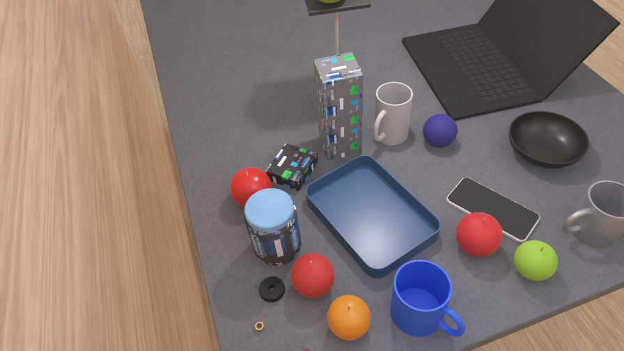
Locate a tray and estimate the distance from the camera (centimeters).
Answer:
(372, 215), 84.7 centimeters

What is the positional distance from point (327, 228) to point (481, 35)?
67.9 cm

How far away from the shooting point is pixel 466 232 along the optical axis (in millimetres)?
748

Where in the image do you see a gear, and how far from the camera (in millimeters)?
[274,293], 751 millimeters

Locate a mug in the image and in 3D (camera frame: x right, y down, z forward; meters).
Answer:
(392,114), at (0.154, -0.117, 0.898)

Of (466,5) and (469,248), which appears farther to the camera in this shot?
(466,5)

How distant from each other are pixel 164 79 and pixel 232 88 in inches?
7.29

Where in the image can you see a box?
(292,166)

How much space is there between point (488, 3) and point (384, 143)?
24.08 inches

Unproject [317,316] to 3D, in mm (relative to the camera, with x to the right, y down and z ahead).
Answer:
(8, 221, 733)

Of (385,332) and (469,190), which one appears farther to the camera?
(469,190)

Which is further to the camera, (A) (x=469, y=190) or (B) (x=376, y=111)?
(B) (x=376, y=111)

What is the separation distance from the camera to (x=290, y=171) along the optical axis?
0.895 meters

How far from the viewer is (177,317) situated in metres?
1.180

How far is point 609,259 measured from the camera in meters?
0.762

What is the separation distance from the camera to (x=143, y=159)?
56.19 inches

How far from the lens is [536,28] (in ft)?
3.428

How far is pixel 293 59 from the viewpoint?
3.856ft

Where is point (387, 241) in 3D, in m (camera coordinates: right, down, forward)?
(0.131, 0.114, 0.809)

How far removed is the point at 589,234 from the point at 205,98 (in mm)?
827

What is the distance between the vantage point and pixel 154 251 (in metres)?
1.158
